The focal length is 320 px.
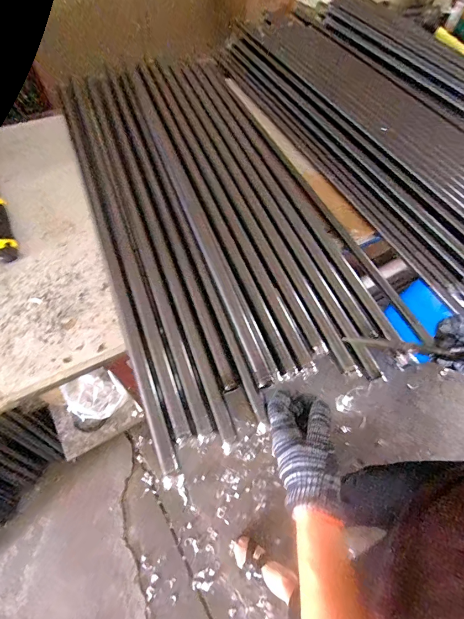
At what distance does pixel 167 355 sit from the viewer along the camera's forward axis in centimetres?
43.6

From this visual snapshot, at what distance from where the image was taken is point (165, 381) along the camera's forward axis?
41.8cm

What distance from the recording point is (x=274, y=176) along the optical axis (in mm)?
626

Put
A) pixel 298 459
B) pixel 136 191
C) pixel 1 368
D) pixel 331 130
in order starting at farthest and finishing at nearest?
pixel 331 130
pixel 136 191
pixel 1 368
pixel 298 459

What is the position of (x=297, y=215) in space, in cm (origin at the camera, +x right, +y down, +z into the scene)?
(11.7, -16.8, 57.2)

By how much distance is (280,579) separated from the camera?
0.961 metres

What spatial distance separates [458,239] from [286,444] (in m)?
0.462

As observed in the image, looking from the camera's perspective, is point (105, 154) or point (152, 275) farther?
point (105, 154)

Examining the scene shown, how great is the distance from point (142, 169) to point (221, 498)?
103.7cm

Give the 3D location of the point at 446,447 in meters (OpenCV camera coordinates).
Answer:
(0.806, 0.521, 1.203)

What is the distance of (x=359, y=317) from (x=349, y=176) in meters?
0.320

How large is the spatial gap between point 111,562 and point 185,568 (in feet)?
0.755

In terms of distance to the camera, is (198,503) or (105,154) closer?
(105,154)

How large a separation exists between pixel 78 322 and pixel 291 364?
31.1cm

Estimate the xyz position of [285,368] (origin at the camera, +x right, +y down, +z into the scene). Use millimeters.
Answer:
(72, 80, 435)

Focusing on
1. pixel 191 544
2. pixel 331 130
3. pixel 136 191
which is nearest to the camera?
pixel 136 191

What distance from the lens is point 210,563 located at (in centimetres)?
100.1

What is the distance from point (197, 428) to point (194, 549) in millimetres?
879

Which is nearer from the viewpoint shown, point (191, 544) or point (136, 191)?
point (136, 191)

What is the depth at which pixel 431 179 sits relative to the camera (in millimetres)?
592

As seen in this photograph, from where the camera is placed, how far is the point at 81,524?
1.024 m

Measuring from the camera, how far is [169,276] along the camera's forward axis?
0.492m

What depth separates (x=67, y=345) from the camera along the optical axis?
44.6cm
